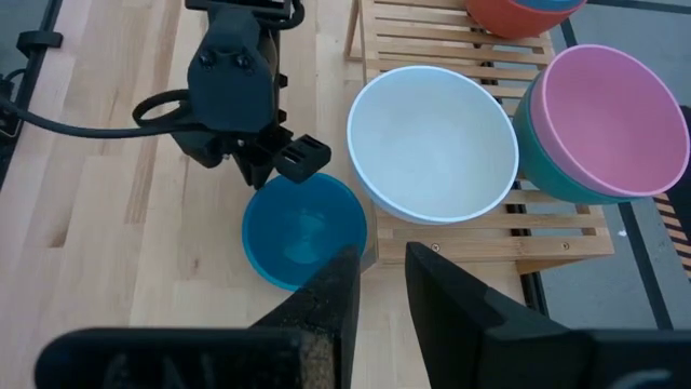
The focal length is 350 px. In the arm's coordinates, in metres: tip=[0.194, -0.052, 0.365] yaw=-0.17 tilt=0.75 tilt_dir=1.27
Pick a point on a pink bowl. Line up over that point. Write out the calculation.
Pink bowl: at (608, 119)
Going straight down, the gripper lands at: (322, 317)
Offset right in the picture ≈ 0.275 m
Offset up in the picture ≈ 0.182 m
Picture right, in the arm's axes = (cos(yaw), sin(yaw)) = (cos(-0.17), sin(-0.17)) = (0.986, -0.169)
Picture up, in the arm's axes = (-sin(yaw), cos(yaw)) = (0.169, 0.986)
Move = offset right * picture right + offset up * picture up = 0.275 * (0.986, -0.169) + 0.182 * (0.169, 0.986) = (0.302, 0.133) m
Target = tip + move = (0.194, -0.052) + (0.302, 0.133) = (0.496, 0.081) m
Length of the move = sqrt(0.302^2 + 0.133^2) = 0.330 m
Lined up before moving (within 0.02 m)? 0.330 >= 0.02, so no
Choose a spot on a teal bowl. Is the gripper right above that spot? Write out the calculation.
Teal bowl: at (543, 172)
Going straight down, the gripper lands at: (322, 317)
Offset right in the picture ≈ 0.185 m
Offset up in the picture ≈ 0.115 m
Picture right, in the arm's axes = (cos(yaw), sin(yaw)) = (cos(-0.17), sin(-0.17)) = (0.986, -0.169)
Picture up, in the arm's axes = (-sin(yaw), cos(yaw)) = (0.169, 0.986)
Move = offset right * picture right + offset up * picture up = 0.185 * (0.986, -0.169) + 0.115 * (0.169, 0.986) = (0.202, 0.082) m
Target = tip + move = (0.194, -0.052) + (0.202, 0.082) = (0.396, 0.030) m
Length of the move = sqrt(0.202^2 + 0.082^2) = 0.218 m
Lined up (within 0.02 m)? 0.218 >= 0.02, so no
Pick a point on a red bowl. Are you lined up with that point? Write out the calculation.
Red bowl: at (510, 19)
Going straight down, the gripper lands at: (322, 317)
Offset right in the picture ≈ 0.190 m
Offset up in the picture ≈ 0.306 m
Picture right, in the arm's axes = (cos(yaw), sin(yaw)) = (cos(-0.17), sin(-0.17)) = (0.986, -0.169)
Picture up, in the arm's axes = (-sin(yaw), cos(yaw)) = (0.169, 0.986)
Move = offset right * picture right + offset up * picture up = 0.190 * (0.986, -0.169) + 0.306 * (0.169, 0.986) = (0.239, 0.270) m
Target = tip + move = (0.194, -0.052) + (0.239, 0.270) = (0.433, 0.218) m
Length of the move = sqrt(0.239^2 + 0.270^2) = 0.361 m
Lined up (within 0.02 m)? 0.361 >= 0.02, so no
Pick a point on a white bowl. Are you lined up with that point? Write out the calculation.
White bowl: at (433, 146)
Going straight down, the gripper lands at: (322, 317)
Offset right in the picture ≈ 0.096 m
Offset up in the picture ≈ 0.152 m
Picture right, in the arm's axes = (cos(yaw), sin(yaw)) = (cos(-0.17), sin(-0.17)) = (0.986, -0.169)
Picture up, in the arm's axes = (-sin(yaw), cos(yaw)) = (0.169, 0.986)
Move = offset right * picture right + offset up * picture up = 0.096 * (0.986, -0.169) + 0.152 * (0.169, 0.986) = (0.120, 0.134) m
Target = tip + move = (0.194, -0.052) + (0.120, 0.134) = (0.314, 0.082) m
Length of the move = sqrt(0.120^2 + 0.134^2) = 0.180 m
Lined up (within 0.02 m)? 0.180 >= 0.02, so no
